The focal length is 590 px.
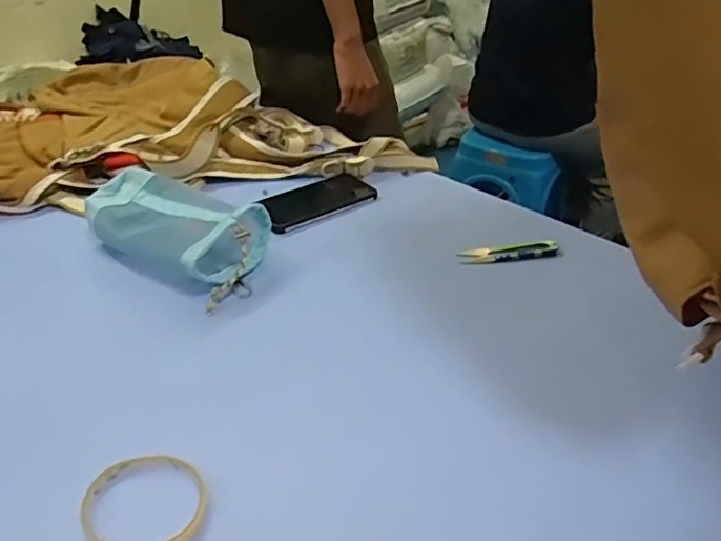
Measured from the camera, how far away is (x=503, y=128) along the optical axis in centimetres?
175.0

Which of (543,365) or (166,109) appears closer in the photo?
(543,365)

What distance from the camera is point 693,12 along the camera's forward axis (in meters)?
0.298

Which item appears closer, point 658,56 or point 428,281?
point 658,56

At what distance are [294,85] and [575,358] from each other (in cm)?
94.5

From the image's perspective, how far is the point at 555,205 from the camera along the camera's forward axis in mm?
1789

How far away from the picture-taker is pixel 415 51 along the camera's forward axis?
259.1 centimetres

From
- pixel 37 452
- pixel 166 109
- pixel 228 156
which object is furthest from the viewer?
pixel 166 109

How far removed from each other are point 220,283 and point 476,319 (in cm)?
27.1

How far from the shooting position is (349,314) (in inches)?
24.78

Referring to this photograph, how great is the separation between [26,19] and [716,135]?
7.142ft

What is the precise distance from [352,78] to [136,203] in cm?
56.2

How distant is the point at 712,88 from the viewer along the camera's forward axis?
11.88 inches

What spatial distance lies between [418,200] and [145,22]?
1779 millimetres

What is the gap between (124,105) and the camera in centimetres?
106.6

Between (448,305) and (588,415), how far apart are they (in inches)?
7.36

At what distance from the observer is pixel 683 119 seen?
12.47 inches

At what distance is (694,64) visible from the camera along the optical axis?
30.6cm

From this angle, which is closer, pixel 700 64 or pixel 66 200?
pixel 700 64

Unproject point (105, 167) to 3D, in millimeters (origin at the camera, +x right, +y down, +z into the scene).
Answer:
(-365, -147, 841)

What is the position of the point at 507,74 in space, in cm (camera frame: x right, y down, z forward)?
(41.1, -55.0, 164.7)

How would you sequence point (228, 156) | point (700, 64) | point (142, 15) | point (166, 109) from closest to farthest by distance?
point (700, 64) < point (228, 156) < point (166, 109) < point (142, 15)

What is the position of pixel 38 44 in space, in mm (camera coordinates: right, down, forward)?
(-1069, -748, 1948)
